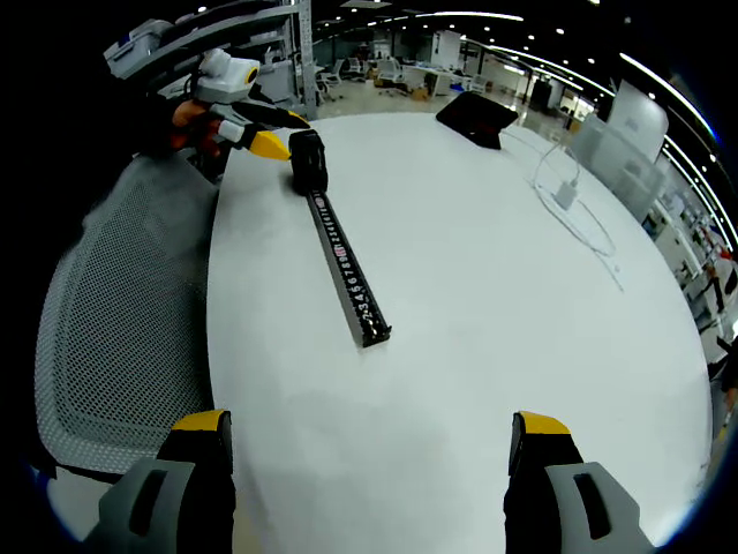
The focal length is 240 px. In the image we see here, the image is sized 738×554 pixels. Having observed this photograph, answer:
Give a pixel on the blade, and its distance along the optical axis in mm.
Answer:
[347, 271], 233 mm

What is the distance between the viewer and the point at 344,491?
0.444 ft

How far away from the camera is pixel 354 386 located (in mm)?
181

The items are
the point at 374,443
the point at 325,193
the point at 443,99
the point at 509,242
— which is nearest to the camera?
the point at 374,443

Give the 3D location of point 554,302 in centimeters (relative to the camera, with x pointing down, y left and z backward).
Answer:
(1.2, -21.0, -22.4)

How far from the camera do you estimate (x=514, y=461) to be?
0.069 m

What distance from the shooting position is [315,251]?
256 mm

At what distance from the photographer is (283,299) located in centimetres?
22.2

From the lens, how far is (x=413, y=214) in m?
0.289

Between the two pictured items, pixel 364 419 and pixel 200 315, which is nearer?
pixel 364 419

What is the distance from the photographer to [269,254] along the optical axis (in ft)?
0.824

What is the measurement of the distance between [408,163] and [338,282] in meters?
0.259

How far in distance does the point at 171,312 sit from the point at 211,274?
6.6 centimetres

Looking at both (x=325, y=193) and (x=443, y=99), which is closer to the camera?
(x=325, y=193)

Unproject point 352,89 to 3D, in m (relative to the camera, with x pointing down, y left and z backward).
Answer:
(-3.642, 0.343, -3.253)

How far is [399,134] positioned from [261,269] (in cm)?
40.8

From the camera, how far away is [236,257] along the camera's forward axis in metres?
0.248

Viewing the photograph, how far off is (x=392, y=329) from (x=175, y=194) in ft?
1.183
